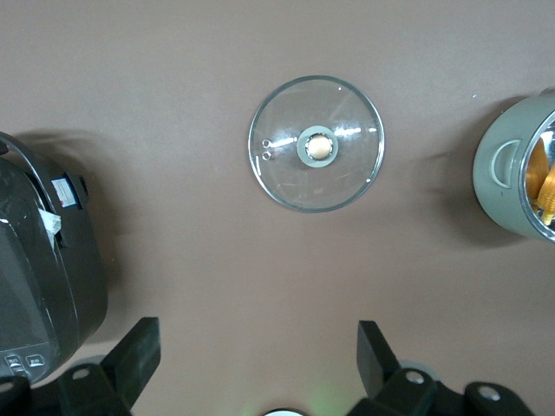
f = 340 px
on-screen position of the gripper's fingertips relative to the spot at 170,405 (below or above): Above.
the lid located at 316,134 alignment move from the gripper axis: Right 7.1 cm; up 15.5 cm.
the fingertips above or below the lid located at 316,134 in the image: Below.
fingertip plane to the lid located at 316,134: 41.1 cm.
